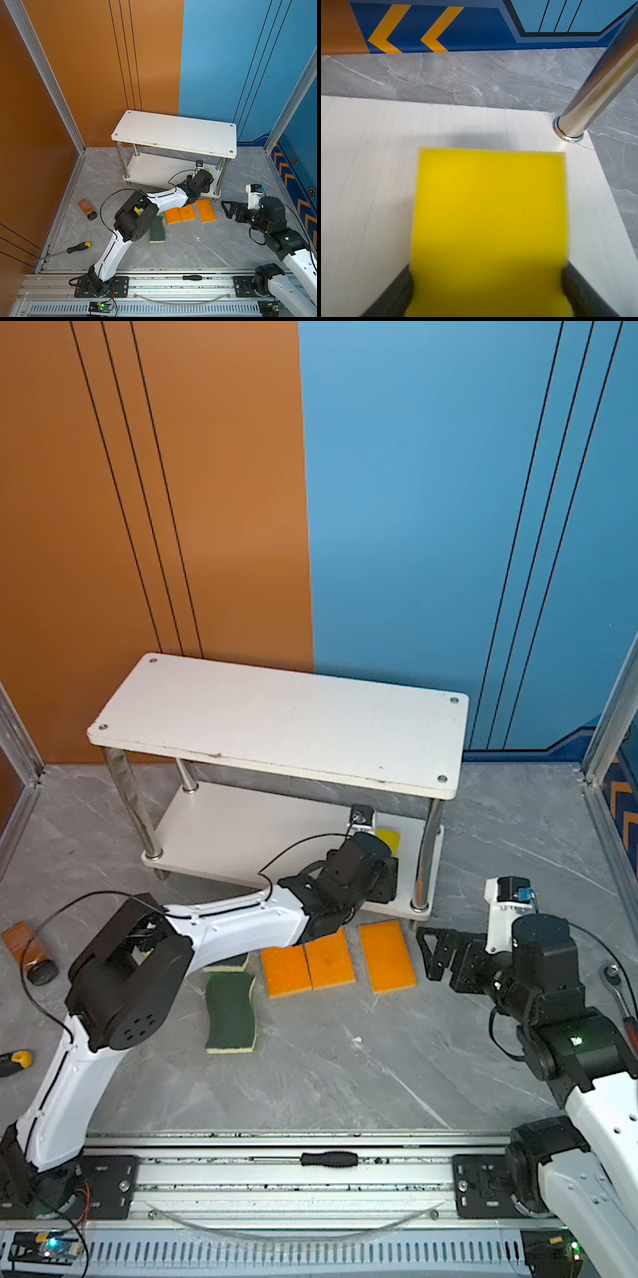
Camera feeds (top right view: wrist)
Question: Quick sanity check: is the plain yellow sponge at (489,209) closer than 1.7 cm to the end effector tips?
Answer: no

